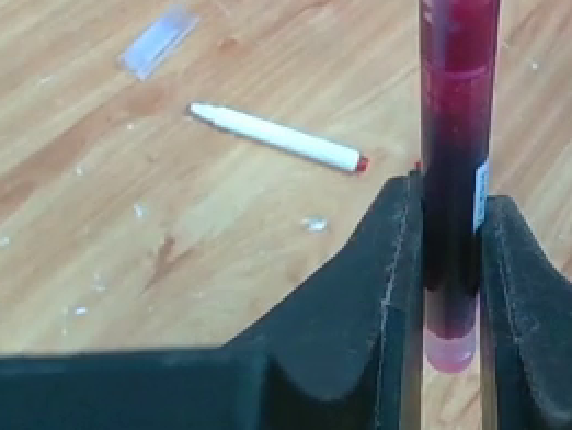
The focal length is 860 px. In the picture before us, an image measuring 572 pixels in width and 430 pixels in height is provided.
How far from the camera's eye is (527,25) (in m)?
0.463

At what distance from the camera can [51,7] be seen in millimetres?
404

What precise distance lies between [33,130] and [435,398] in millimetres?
200

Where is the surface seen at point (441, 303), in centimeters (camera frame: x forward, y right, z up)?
(13.9, 2.5, -1.4)

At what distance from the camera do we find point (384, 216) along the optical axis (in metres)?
0.129

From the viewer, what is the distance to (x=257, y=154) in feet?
1.297

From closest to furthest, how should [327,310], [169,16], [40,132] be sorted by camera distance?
[327,310] → [40,132] → [169,16]

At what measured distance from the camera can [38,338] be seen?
1.137ft

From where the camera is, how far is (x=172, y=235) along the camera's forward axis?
372mm

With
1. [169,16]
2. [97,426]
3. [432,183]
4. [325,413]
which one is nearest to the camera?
[97,426]

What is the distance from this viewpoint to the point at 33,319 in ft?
1.145

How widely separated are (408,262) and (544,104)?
1.176ft

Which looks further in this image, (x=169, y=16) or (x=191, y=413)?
(x=169, y=16)

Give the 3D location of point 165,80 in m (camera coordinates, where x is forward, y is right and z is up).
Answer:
(0.401, -0.053, 0.062)

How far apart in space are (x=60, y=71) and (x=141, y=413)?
37.5cm

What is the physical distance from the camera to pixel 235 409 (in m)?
0.043

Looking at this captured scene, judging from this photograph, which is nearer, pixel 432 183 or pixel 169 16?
pixel 432 183

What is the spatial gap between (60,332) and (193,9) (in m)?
0.162

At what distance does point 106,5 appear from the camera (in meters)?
0.411

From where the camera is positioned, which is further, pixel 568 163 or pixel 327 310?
pixel 568 163

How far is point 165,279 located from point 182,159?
5.5 centimetres

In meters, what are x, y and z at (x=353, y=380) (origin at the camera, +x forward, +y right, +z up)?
(0.072, 0.006, -0.013)

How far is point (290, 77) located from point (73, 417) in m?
0.387
